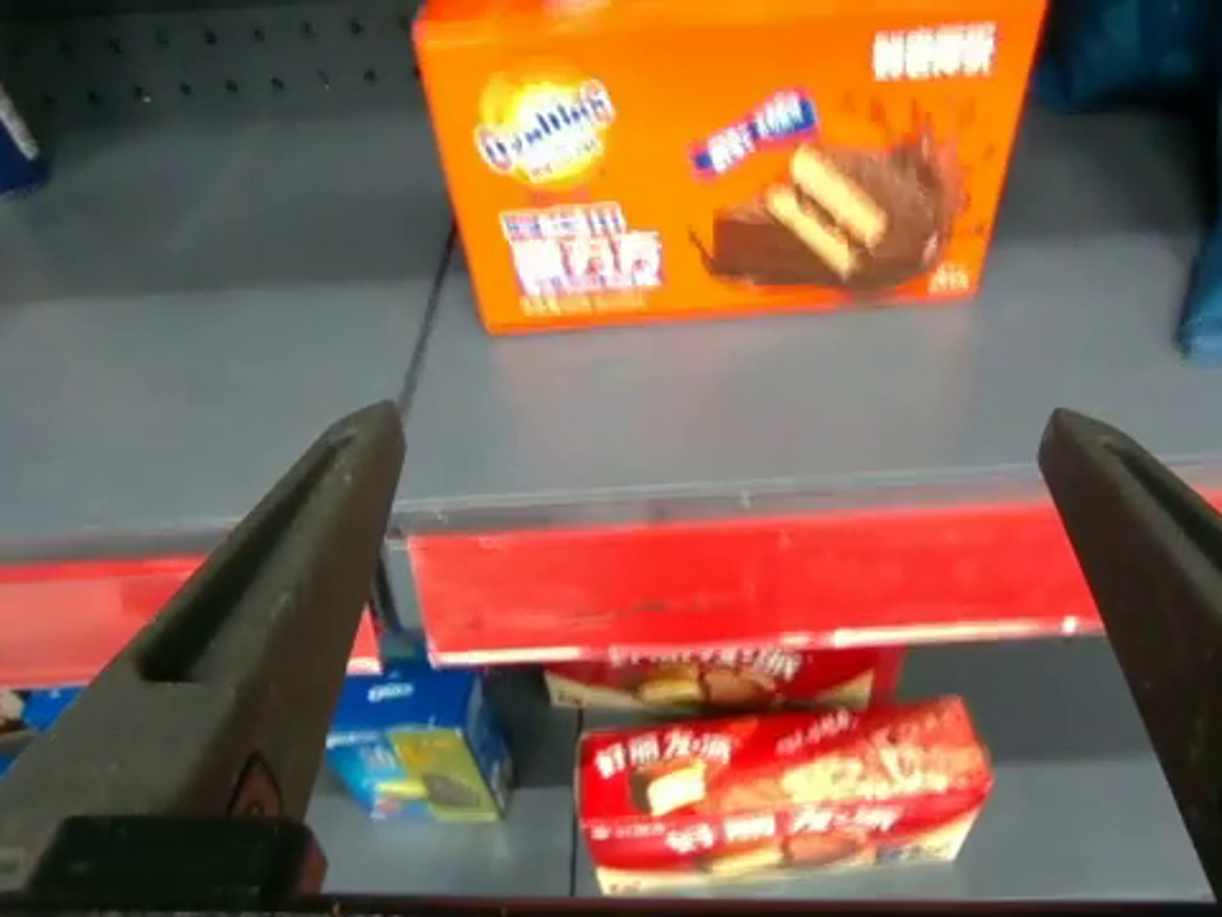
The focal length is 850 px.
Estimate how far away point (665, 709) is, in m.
0.610
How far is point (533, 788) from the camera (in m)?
0.589
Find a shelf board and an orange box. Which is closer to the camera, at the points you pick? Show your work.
Shelf board: pixel (126, 329), depth ≈ 32.4 cm
Orange box: pixel (731, 156), depth ≈ 28.1 cm
Depths: 28.1 < 32.4
Answer: orange box
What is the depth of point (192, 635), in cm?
8.2
